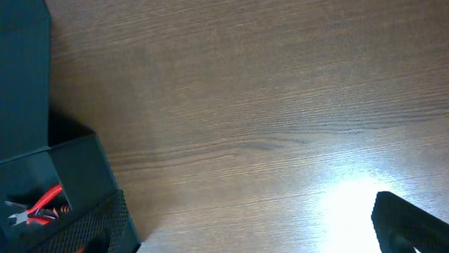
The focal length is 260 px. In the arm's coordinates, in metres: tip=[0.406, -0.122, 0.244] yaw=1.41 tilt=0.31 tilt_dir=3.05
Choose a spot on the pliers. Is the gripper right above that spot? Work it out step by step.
Pliers: at (37, 214)
Spot straight below the gripper: (254, 112)
Gap right in the image ≈ -0.305 m
Gap up in the image ≈ -0.145 m
Image right, in the arm's axes = (cos(yaw), sin(yaw)) = (cos(1.41), sin(1.41)) = (0.160, 0.987)
Image up, in the arm's axes = (-sin(yaw), cos(yaw)) = (-0.987, 0.160)
Move = gap right × image right + gap up × image up = -0.305 × (0.160, 0.987) + (-0.145) × (-0.987, 0.160) = (0.094, -0.324) m
New position = tip + move = (0.406, -0.122) + (0.094, -0.324) = (0.500, -0.446) m
Distance to move = √(0.094² + (-0.324)²) = 0.337 m
Lined up (within 0.02 m)? 0.337 ≥ 0.02, so no
